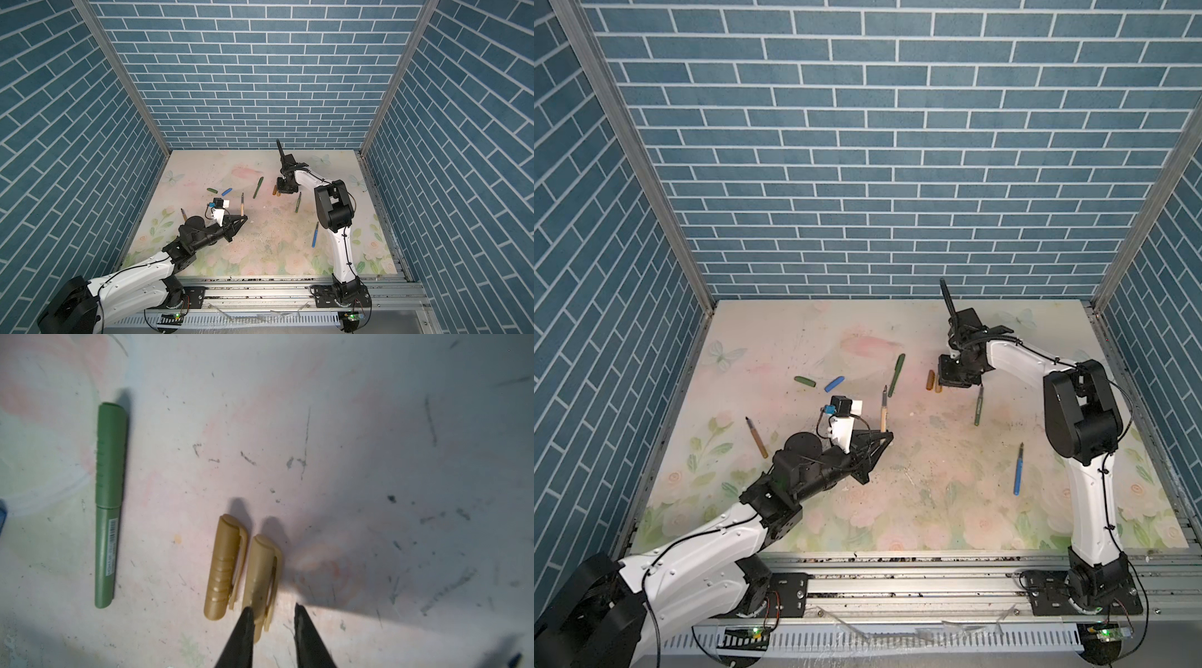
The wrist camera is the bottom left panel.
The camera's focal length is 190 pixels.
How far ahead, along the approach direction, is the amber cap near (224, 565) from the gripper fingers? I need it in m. The amber cap near (224, 565): 0.017 m.
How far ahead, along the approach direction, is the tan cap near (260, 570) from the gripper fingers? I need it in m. The tan cap near (260, 570): 0.011 m.
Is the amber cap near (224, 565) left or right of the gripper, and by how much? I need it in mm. Probably 24 mm to the left.
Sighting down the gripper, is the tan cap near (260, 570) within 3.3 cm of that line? Yes
